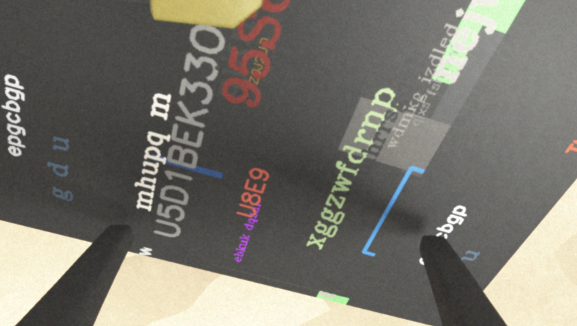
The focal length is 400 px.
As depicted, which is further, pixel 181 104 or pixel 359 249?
pixel 359 249

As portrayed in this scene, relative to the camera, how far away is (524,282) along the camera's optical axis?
17.1 centimetres

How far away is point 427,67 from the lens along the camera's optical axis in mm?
109

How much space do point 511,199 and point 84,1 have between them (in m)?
0.138

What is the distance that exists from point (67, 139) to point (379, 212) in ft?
0.333

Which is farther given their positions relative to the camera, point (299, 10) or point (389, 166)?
point (389, 166)

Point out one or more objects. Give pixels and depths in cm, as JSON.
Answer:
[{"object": "book", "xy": [293, 135], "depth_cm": 12.1}]

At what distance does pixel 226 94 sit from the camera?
0.115m

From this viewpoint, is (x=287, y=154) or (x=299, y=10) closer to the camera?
(x=299, y=10)

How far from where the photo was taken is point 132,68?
112 mm

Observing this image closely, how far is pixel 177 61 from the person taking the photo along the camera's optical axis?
0.110 m

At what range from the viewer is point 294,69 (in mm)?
110

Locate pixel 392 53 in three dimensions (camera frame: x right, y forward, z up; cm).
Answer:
(2.8, 10.7, 2.9)

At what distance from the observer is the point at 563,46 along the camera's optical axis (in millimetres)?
105

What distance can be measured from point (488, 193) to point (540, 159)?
0.018 metres

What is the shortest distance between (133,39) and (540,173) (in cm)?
12.6

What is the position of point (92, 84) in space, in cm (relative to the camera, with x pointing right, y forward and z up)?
(-5.5, 11.4, 2.2)

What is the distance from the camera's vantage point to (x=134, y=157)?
0.126 metres
